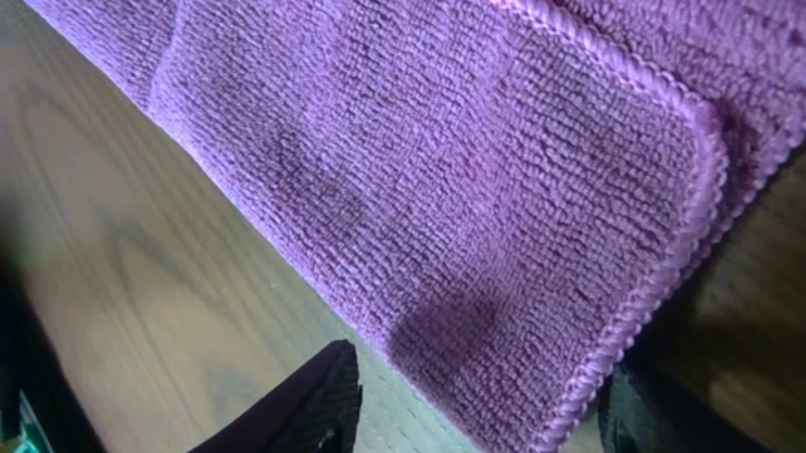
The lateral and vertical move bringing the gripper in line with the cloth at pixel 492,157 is 0.4 centimetres right and 3.9 centimetres up.
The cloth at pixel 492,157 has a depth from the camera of 9.4 centimetres.
